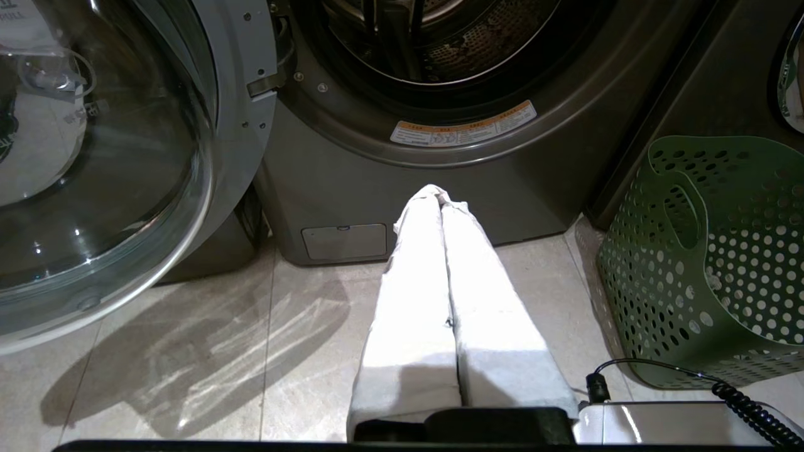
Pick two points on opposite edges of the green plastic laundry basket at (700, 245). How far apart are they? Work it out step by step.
Real size ≈ 39.0 cm
Edge pixels: (700, 137), (700, 370)
Size in pixels = 370 - 137 = 233 px
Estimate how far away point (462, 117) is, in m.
0.660
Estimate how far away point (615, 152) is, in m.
0.755
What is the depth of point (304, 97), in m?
0.565
